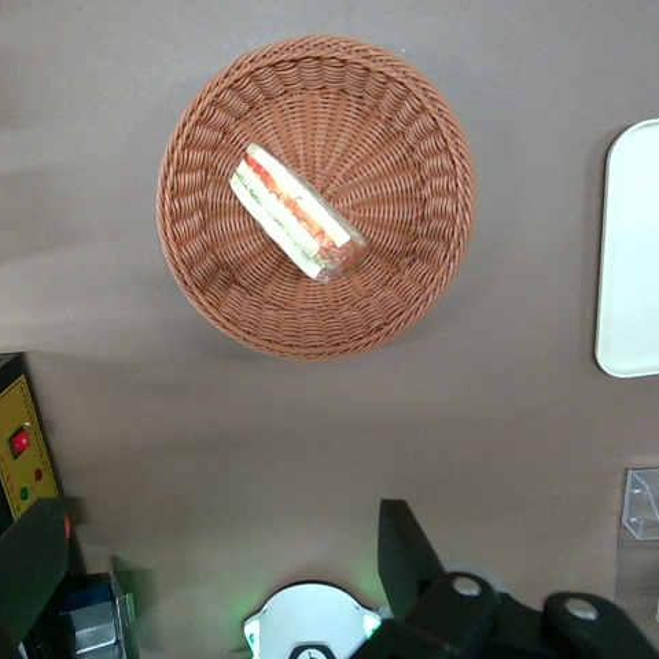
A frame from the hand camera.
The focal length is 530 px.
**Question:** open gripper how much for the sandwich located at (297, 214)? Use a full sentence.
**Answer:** The real-world width of the sandwich located at (297, 214) is close to 0.052 meters.

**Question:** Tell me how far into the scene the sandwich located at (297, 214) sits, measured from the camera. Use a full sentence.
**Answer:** The depth of the sandwich located at (297, 214) is 0.453 meters.

